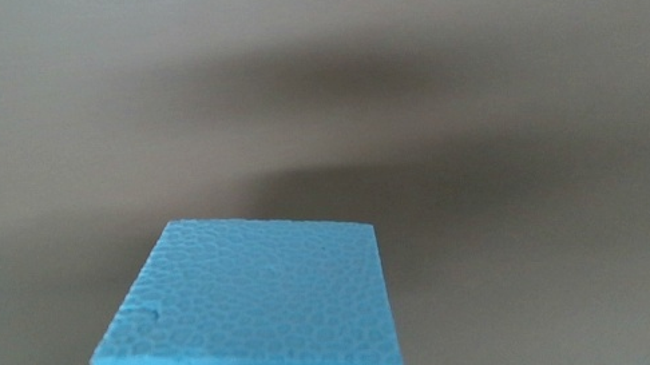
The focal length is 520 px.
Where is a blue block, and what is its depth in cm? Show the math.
Location: (246, 317)
Edge pixels: (110, 327), (390, 316)
Span in the image = sqrt((390 - 110)**2 + (327 - 316)**2) = 280 px
True span ~ 6.1 cm
Distance = focal length * true span / span in the image = 520 * 6.1 / 280 = 11.3 cm
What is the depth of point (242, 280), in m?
0.128
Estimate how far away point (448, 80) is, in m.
0.239
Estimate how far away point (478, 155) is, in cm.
25.2
